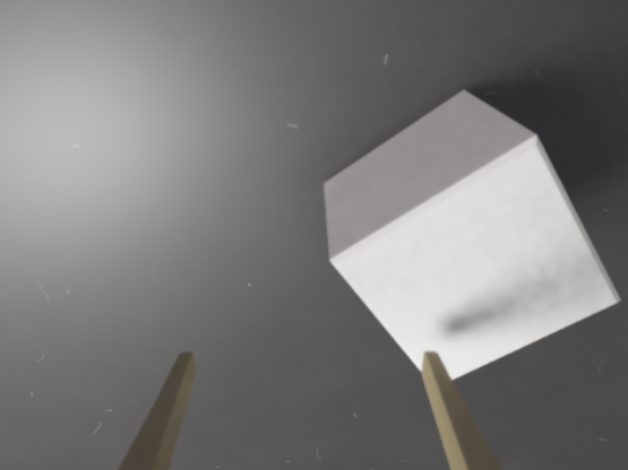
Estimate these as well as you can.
Assess if the block seen at (463,237) is at a larger distance from the camera than the spot at pixel (319,44). True or false?
False.
I'd like the distance from the camera to the spot at pixel (349,40). Answer in a sentence.
The depth is 0.14 m.
Is the spot at pixel (604,59) nearer to the camera than the spot at pixel (178,241), or the other way round? Answer in a sentence.
The spot at pixel (604,59) is the nearer one.
What is the distance between the block seen at (463,237) and the spot at pixel (332,405), measured point to point? Answer in a sentence.
That's roughly 0.13 m.
Could you tell me how far apart the spot at pixel (349,40) and the spot at pixel (475,247) really are? Tell me briefly.
Close to 0.07 m.
How much distance lies between the spot at pixel (604,59) and the spot at pixel (319,44), point to point? Tell me briefly.
Just about 0.09 m.
closer to camera: the spot at pixel (475,247) or the spot at pixel (292,183)? Tell me briefly.
Looks like the spot at pixel (475,247).
